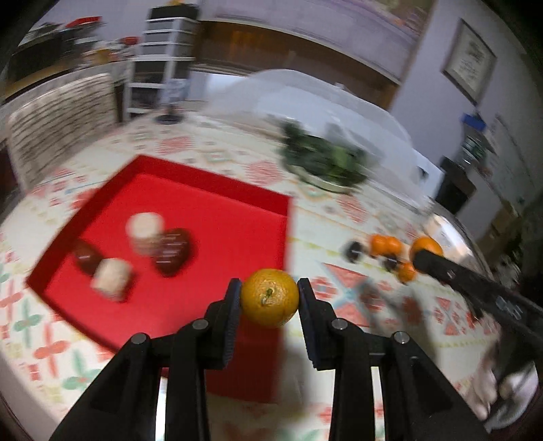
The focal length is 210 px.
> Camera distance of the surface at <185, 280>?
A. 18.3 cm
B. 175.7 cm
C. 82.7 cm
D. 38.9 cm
A.
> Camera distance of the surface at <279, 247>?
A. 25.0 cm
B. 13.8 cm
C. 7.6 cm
A.
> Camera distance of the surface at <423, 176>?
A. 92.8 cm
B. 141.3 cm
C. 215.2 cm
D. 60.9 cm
D.
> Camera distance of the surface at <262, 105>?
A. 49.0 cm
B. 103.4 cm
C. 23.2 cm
A.
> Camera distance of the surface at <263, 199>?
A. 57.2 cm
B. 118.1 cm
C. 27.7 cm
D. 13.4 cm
C.
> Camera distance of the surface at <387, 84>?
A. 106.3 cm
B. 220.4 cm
A.
